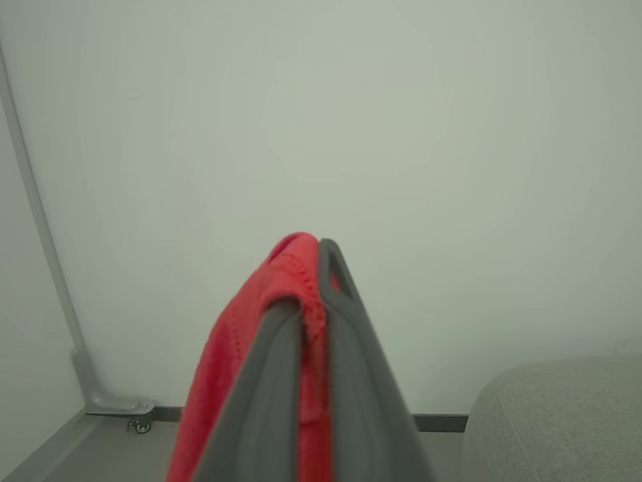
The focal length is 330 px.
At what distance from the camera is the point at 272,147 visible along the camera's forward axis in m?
0.689

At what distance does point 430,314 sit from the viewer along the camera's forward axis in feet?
2.380

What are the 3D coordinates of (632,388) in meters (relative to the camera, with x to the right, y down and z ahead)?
(0.345, 0.163, 0.374)

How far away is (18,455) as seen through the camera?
2.280 ft

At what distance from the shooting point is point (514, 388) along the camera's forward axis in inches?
16.84

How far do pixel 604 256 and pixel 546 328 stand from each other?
0.574 ft

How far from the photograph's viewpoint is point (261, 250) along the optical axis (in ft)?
2.466

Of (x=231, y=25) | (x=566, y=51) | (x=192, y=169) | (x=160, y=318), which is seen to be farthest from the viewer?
(x=160, y=318)

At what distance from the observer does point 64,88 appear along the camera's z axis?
28.69 inches

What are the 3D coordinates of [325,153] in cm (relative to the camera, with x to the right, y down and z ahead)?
(0.8, -17.7, 67.4)

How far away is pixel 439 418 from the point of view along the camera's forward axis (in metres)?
0.786

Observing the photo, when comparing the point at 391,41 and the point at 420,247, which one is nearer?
the point at 391,41

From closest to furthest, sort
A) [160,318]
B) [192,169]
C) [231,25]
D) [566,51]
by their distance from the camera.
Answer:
[566,51] < [231,25] < [192,169] < [160,318]

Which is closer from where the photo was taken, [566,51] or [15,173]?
[566,51]

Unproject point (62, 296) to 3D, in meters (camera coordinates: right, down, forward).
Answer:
(-0.712, 0.155, 0.856)

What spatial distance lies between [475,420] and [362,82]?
0.581 meters

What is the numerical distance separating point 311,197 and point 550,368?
484mm

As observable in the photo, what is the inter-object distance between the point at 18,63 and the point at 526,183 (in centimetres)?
116.6

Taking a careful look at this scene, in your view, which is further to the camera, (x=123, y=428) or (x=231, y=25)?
(x=123, y=428)

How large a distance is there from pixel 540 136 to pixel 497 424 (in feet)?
1.586

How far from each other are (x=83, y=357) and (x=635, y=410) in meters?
1.148

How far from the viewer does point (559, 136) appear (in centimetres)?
59.7

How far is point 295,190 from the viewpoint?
70.5 centimetres
